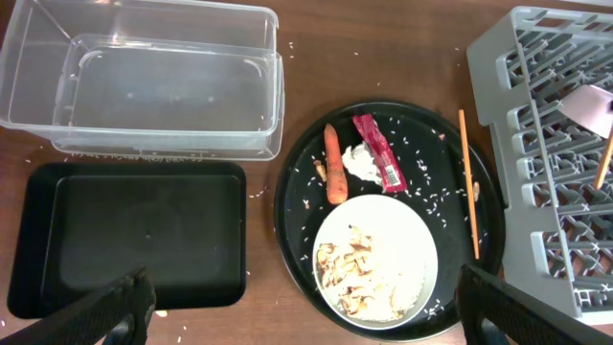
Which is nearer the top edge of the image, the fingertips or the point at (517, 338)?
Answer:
the fingertips
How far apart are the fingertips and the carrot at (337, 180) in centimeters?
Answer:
36 cm
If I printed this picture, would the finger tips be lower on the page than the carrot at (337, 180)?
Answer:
yes
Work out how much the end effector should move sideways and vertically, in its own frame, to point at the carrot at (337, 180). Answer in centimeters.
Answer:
right 4 cm; down 14 cm
